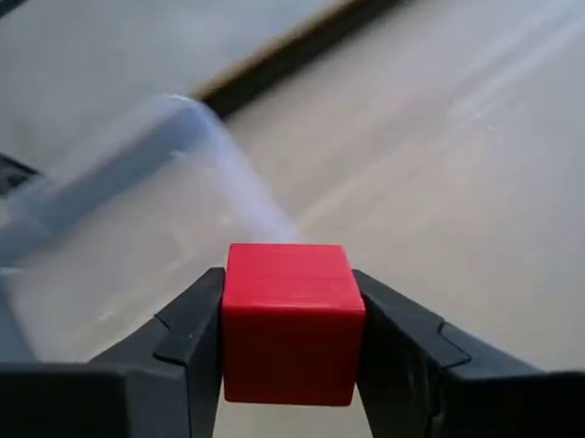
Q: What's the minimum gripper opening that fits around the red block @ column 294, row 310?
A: ~2.9 cm
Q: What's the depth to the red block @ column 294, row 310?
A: ~8.1 cm
